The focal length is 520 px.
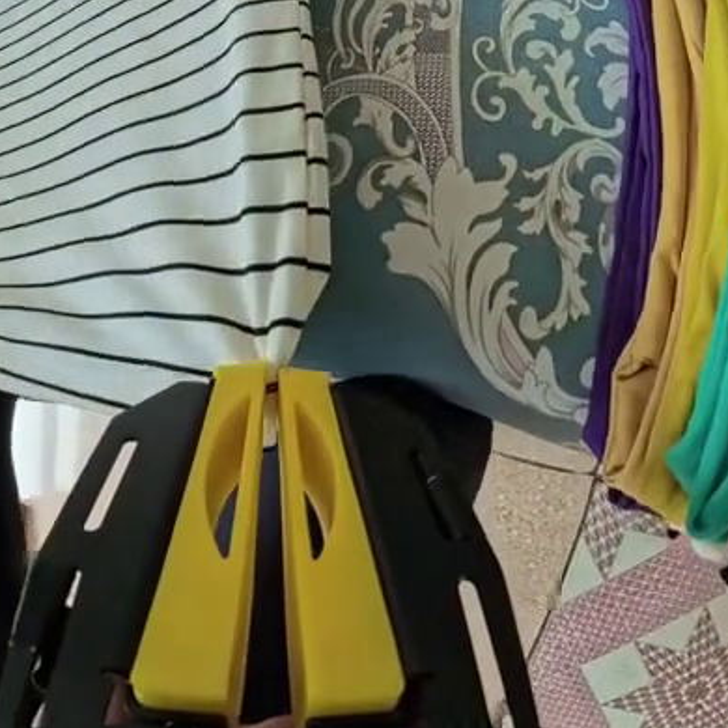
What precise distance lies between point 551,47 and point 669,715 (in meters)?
1.050

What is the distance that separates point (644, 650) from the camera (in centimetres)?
78.2

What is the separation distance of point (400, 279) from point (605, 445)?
0.449 feet

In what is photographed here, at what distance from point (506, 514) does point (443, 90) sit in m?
0.759

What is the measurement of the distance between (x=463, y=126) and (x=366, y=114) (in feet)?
0.188

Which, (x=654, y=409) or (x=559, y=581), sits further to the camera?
(x=559, y=581)

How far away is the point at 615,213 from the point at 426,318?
11.4cm

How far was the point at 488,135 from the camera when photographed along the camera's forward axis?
0.890ft

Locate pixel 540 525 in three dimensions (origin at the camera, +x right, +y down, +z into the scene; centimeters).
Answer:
(31.2, 27.2, 86.9)

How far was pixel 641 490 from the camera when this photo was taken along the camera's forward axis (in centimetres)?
22.0

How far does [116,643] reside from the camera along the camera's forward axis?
5.7cm

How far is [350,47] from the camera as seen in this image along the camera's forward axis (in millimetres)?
293

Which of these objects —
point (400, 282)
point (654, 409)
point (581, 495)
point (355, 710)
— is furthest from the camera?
point (581, 495)

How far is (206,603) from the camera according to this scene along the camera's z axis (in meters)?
0.065

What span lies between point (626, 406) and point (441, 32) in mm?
227

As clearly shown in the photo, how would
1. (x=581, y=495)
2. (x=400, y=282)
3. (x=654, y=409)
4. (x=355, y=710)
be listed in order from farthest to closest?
(x=581, y=495) → (x=400, y=282) → (x=654, y=409) → (x=355, y=710)

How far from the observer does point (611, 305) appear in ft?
0.817

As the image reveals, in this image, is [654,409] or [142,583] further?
[654,409]

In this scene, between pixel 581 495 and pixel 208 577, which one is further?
pixel 581 495

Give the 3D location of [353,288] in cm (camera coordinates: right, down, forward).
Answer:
(-0.5, -4.2, 29.3)

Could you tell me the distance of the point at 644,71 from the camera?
231 millimetres

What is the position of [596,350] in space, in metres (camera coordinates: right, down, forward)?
(0.118, -0.008, 0.256)

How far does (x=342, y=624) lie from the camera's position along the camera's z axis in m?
0.066
